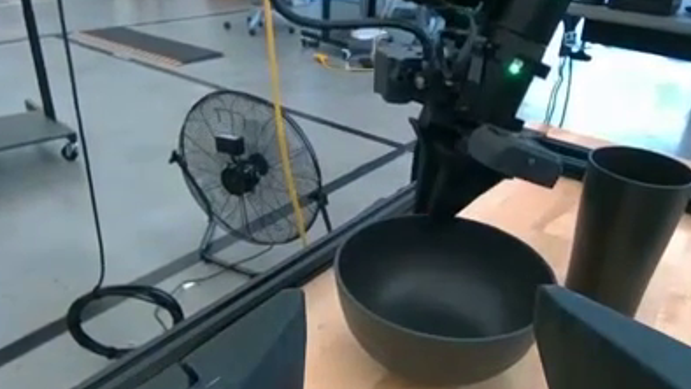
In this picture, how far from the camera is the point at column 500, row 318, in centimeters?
Roughly 41.1 centimeters from the viewpoint.
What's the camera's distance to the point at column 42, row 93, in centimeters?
Maybe 292.9 centimeters.
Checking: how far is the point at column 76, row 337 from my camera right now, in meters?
The point at column 76, row 337 sits about 1.547 meters away.
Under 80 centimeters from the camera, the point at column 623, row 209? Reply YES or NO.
YES
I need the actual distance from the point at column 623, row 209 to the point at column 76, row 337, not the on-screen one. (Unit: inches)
Around 59.9 inches, point to point.
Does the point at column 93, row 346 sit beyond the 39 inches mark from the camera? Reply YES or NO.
YES
